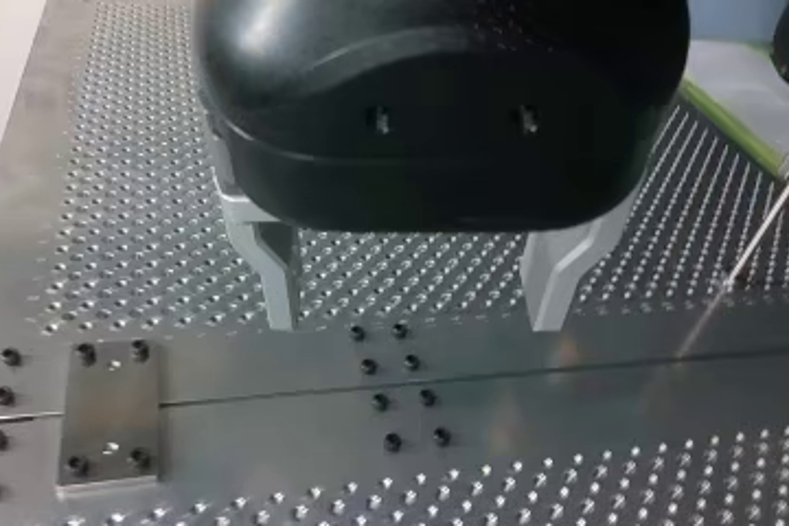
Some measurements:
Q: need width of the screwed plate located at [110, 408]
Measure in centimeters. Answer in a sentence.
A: It measures about 4.9 cm.
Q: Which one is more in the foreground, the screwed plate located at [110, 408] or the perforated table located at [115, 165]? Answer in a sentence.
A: The screwed plate is nearer the lens.
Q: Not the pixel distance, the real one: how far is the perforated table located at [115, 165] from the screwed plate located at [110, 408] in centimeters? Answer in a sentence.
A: They're about 26.8 cm apart.
